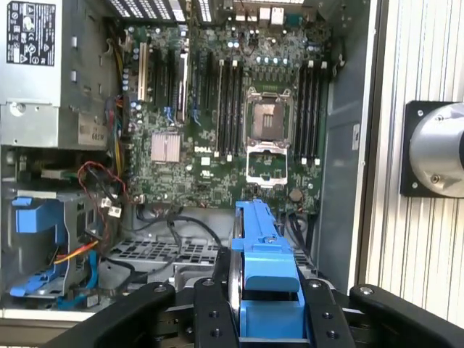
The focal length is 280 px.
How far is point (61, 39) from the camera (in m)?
0.30
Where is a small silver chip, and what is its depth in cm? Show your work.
Position in the image: (164, 143)
Opposite edges: (151, 147), (180, 147)
Span in the image = 180 − 151 = 29 px
Physical span ≈ 4.4 cm
Depth = focal length × physical span / span in the image = 280 × 4.4 / 29 = 42.5 cm
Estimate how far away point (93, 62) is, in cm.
36.4
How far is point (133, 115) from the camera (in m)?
0.45
